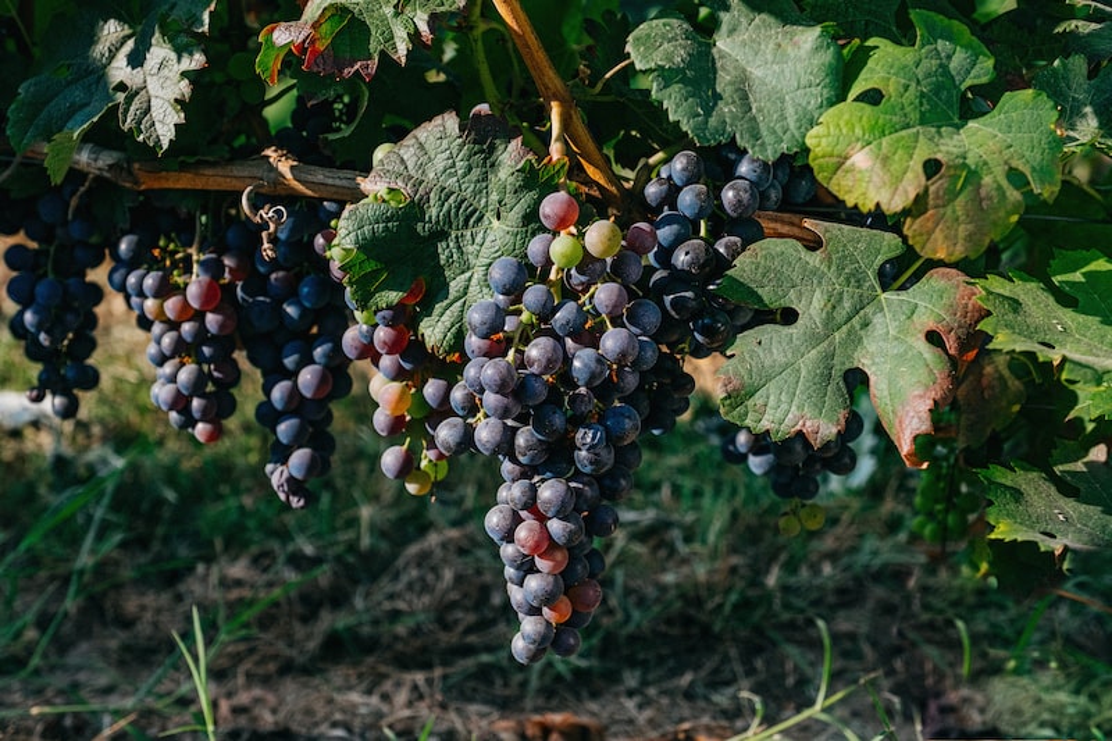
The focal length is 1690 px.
Is the camera more than 60 inches away from the bunch of dark grapes at [559, 410]? Yes or no?
No.
Between the point at [884, 192] and the vine branch at [291, 182], which is at greater depth?
The vine branch at [291, 182].
Kindly provide the distance between the vine branch at [291, 182] and the grape leaf at [843, 338]. (in inches) A rough figure will do.
11 inches.
Can you measure the point at [594, 72] to the bunch of dark grapes at [559, 410], in inches? A rough figure will do.
7 inches.
How far does the grape leaf at [843, 338] lie from the point of view of this shot, in inches? A rough figure will do.
29 inches.
Any idea how far the point at [884, 192] is from the point at [382, 198], in inches? A rough figure will do.
8 inches.
